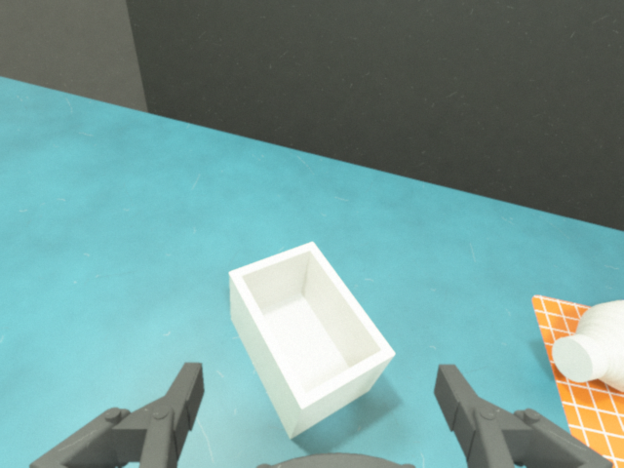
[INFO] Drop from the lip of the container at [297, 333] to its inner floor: 2 inches
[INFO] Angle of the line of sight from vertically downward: 43°
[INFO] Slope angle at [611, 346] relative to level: 34°
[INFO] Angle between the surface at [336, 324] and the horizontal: 90°
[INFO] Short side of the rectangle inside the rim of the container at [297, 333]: 2 inches
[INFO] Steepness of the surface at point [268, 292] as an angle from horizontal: 90°
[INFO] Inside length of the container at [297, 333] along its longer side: 3 inches
